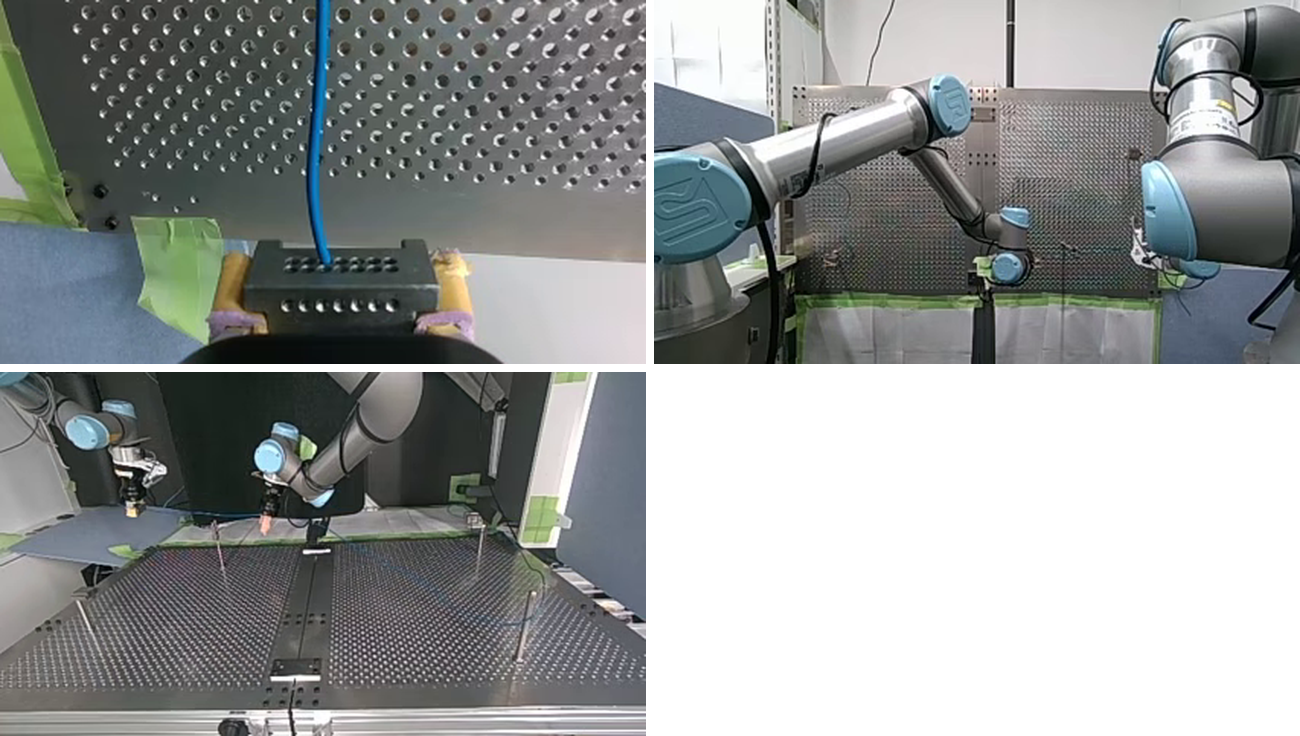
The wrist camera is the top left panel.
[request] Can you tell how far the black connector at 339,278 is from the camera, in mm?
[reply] 120 mm
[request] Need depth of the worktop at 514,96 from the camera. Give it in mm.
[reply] 333 mm
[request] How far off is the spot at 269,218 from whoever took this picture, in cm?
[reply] 41.5 cm
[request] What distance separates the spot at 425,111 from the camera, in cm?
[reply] 34.8 cm
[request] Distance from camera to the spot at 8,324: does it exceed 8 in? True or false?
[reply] True
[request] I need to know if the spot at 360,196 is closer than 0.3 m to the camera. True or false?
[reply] False
